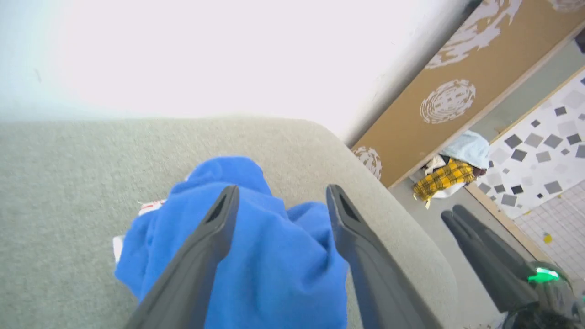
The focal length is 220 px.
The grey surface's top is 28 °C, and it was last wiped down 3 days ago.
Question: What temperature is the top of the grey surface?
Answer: The top of the grey surface is 28 °C.

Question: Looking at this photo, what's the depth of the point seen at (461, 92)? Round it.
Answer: 73 centimeters

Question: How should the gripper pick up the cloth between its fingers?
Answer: Pinch a raised fold and lift gently.

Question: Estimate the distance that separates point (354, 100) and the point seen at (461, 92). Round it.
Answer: 35 centimeters

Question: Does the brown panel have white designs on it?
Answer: Yes, it has white designs on it.

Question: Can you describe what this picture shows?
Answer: A gripper's dark fingers are reaching toward a crumpled piece of fabric on a grey surface with a rounded corner. Behind it are a pale wall and a brown panel with white circular designs. More fabric lies in a heap off to the right, near a patterned floor or mat.

